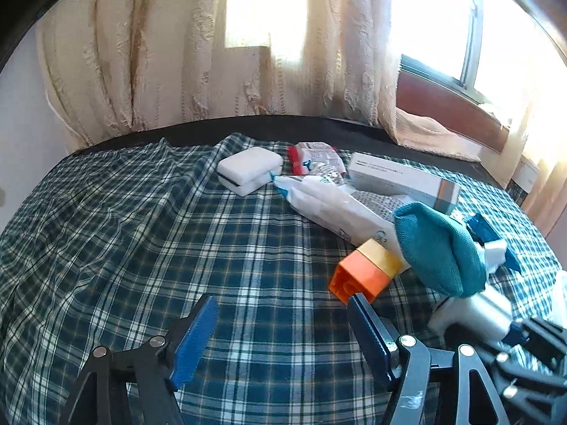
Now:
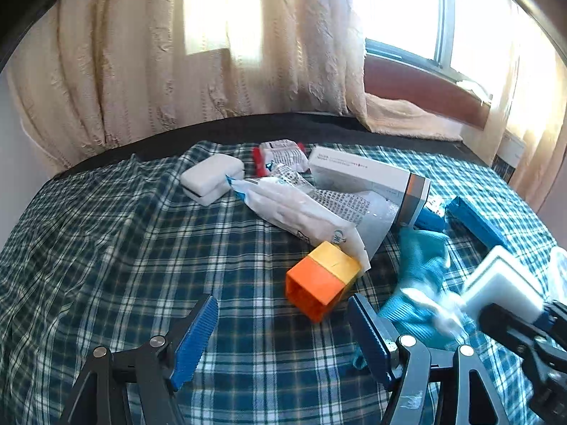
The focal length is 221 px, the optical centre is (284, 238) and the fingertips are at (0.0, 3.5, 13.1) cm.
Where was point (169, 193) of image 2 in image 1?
[203, 179]
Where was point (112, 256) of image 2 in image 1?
[142, 235]
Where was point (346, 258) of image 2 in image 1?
[389, 256]
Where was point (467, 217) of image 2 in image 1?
[486, 233]
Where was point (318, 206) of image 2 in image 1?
[361, 206]
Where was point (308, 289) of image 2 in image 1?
[359, 281]
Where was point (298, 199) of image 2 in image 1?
[343, 199]
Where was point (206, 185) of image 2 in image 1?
[247, 175]
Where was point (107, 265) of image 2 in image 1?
[137, 243]
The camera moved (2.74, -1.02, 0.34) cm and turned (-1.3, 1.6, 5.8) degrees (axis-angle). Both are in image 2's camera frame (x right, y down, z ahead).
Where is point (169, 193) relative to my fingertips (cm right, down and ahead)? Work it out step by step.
Match in image 1: (203, 179)
Lens distortion: too large to triangulate
Depth by eye ≈ 22.3 cm
Right of the camera ≈ -13.1 cm
Down from the camera ≈ -5.2 cm
Offset = (right, down, depth) - fingertips = (-13.1, -5.2, 22.3) - (0.0, 3.5, 13.1) = (-13.1, -8.7, 9.2) cm
Between the fingers? no
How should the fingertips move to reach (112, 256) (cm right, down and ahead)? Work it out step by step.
Match in image 1: (142, 235)
Lens distortion: too large to triangulate
Depth by eye ≈ 14.7 cm
Right of the camera ≈ -14.7 cm
Down from the camera ≈ 1.6 cm
Offset = (right, down, depth) - fingertips = (-14.7, 1.6, 14.7) - (0.0, 3.5, 13.1) = (-14.7, -1.9, 1.6) cm
Between the fingers? no
